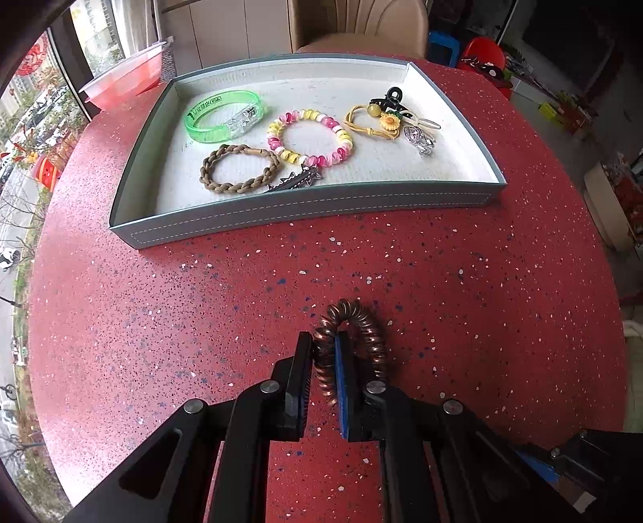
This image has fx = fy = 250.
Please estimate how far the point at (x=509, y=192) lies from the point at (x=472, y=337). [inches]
approximately 6.5 inches
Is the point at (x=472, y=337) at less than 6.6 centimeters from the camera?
no
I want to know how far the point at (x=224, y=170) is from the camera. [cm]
approximately 16.8 centimeters
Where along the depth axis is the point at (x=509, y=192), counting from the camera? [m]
approximately 0.194 meters
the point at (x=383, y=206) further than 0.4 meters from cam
no
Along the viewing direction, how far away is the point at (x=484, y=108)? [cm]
approximately 25.8 centimeters
